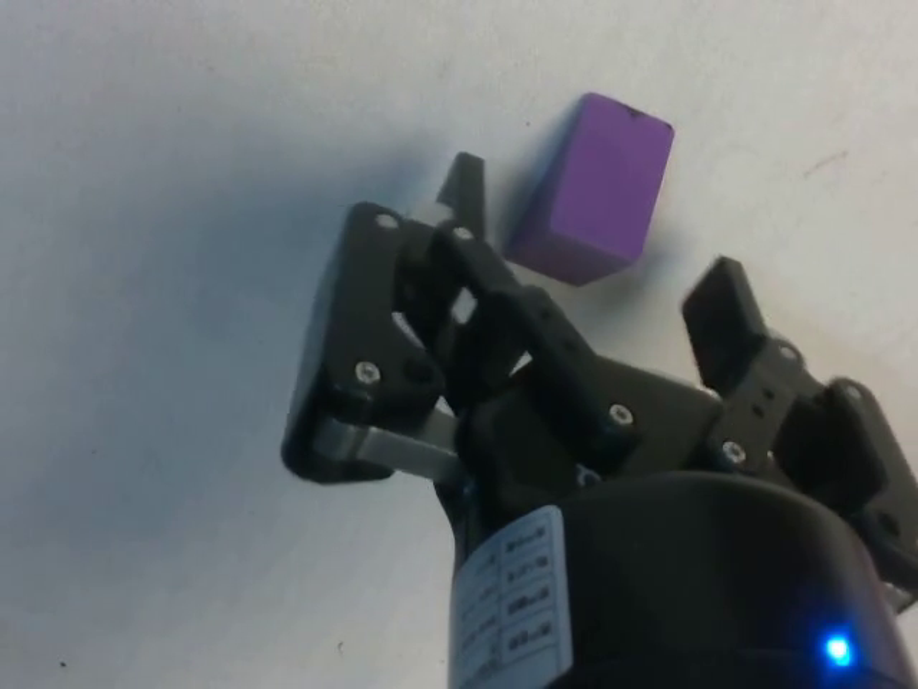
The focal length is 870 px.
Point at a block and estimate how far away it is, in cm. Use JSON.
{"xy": [581, 230], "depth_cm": 24.3}
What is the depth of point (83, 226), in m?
0.274
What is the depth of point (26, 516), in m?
0.355
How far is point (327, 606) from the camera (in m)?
0.389
